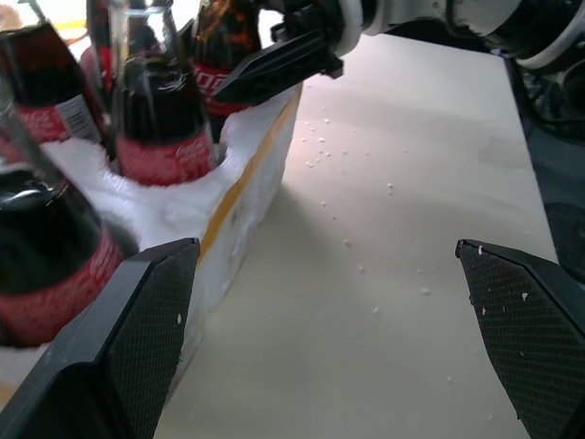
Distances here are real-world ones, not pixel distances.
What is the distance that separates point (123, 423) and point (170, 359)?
0.060 ft

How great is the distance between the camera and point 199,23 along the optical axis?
0.705ft

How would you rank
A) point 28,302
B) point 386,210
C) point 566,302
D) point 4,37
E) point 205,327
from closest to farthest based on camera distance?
point 566,302 < point 28,302 < point 4,37 < point 205,327 < point 386,210

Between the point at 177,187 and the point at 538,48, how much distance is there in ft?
0.833

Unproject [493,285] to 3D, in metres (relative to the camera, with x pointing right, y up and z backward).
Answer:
(0.046, -0.015, -0.085)

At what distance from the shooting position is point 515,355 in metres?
0.076

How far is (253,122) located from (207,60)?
0.045 m

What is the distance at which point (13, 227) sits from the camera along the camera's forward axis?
0.347 feet

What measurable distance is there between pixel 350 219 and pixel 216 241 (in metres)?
0.144

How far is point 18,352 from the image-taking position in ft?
0.402

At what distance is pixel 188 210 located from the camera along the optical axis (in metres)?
0.174

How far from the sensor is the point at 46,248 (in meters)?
0.116

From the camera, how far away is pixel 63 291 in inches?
4.96

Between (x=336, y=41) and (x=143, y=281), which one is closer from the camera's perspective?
(x=143, y=281)

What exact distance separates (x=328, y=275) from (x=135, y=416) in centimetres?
20.9

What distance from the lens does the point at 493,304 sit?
0.085 metres

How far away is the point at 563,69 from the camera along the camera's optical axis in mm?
256

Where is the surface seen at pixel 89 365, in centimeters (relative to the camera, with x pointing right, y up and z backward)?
(-3.0, -2.2, -5.5)

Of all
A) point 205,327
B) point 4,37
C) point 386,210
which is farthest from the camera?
point 386,210

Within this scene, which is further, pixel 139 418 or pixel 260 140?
pixel 260 140

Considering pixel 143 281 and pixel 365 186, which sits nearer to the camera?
pixel 143 281

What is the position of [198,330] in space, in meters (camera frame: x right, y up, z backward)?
(-0.054, -0.064, -0.216)

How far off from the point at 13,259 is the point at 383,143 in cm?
33.9
